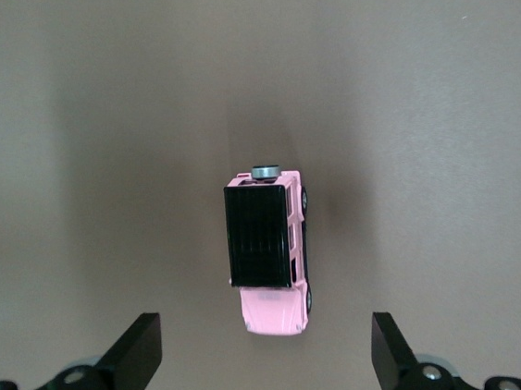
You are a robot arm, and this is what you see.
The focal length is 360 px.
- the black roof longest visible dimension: 6.8 centimeters
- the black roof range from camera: 23.6 centimeters
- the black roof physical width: 4.1 centimeters
